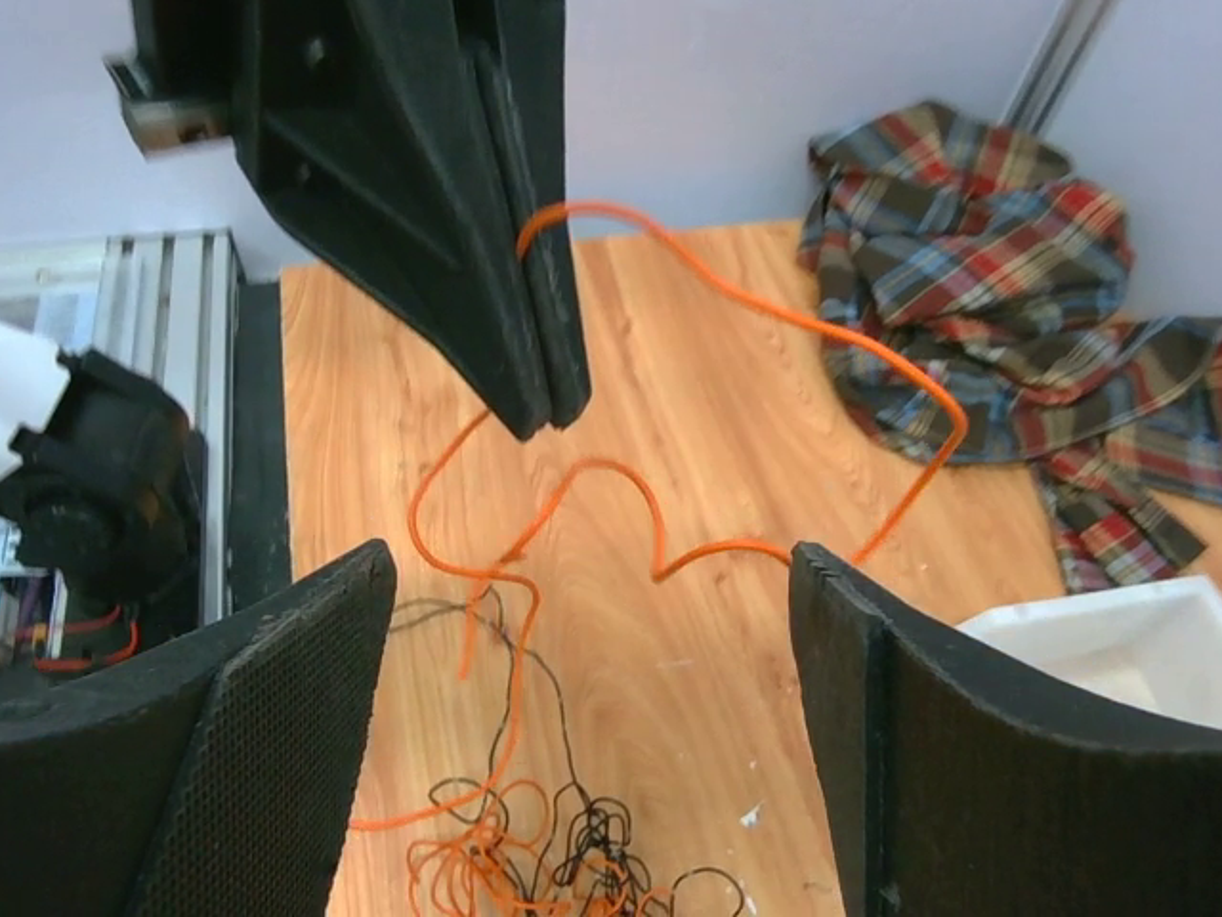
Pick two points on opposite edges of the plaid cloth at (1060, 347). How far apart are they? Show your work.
True size ~ 41.1 cm
Opposite edges: (860, 126), (1196, 497)
Size in the image = sqrt((1196 - 860)**2 + (497 - 126)**2) = 501 px
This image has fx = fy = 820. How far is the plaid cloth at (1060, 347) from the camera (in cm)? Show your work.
Depth = focal length * true size / size in the image = 820 * 41.1 / 501 = 67.3 cm
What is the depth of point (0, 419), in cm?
34.1
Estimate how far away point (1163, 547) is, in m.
0.56
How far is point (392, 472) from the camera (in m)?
0.55
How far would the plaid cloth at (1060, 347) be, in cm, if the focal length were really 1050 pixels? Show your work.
Depth = focal length * true size / size in the image = 1050 * 41.1 / 501 = 86.1 cm
